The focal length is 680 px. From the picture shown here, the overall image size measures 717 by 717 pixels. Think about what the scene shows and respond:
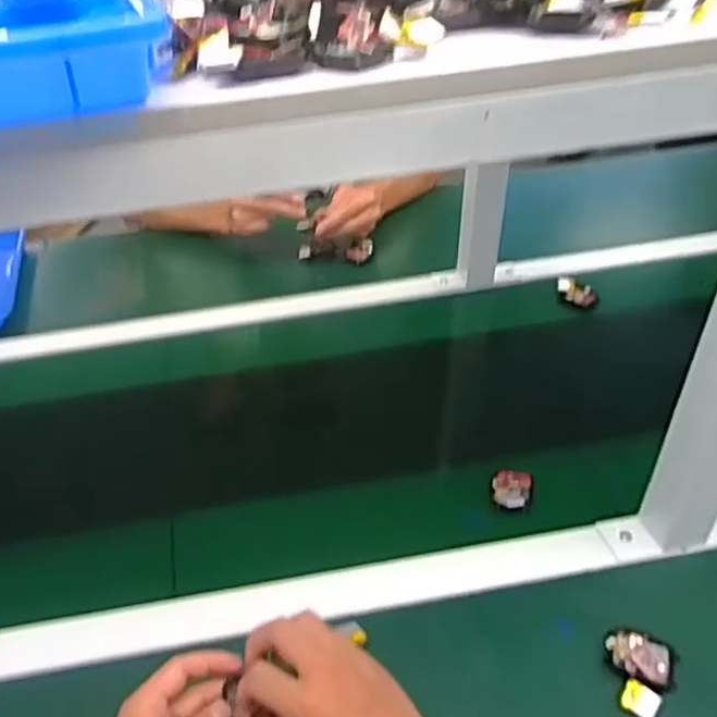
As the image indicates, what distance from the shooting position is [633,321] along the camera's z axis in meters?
0.846

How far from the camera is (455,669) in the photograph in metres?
0.542

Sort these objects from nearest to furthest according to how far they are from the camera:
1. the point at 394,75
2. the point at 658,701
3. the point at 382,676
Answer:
1. the point at 394,75
2. the point at 382,676
3. the point at 658,701

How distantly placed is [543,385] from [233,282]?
49.5cm

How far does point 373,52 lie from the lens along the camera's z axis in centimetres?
36.6

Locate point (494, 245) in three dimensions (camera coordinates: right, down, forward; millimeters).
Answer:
(167, -147, 899)

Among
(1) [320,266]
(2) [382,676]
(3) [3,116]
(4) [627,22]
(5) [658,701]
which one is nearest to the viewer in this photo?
(3) [3,116]

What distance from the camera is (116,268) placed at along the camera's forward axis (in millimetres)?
1052

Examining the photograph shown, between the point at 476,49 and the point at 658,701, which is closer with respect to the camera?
the point at 476,49

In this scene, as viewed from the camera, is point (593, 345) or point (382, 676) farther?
point (593, 345)

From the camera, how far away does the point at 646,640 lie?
1.783ft

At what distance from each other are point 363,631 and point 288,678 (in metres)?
0.118

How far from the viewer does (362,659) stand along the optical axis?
0.456 meters

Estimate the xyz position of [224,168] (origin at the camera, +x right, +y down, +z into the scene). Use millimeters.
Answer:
(-78, -110, 380)

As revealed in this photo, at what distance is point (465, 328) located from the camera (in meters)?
1.025

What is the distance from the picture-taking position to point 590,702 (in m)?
0.527

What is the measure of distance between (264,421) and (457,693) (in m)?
0.902

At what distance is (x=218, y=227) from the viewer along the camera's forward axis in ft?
3.340

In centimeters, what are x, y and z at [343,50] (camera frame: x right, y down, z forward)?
(-1.0, -16.6, 36.1)

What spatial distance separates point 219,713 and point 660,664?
12.38 inches

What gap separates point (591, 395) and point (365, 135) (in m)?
0.635

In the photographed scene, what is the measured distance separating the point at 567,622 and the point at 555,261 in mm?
517

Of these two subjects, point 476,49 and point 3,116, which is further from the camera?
point 476,49
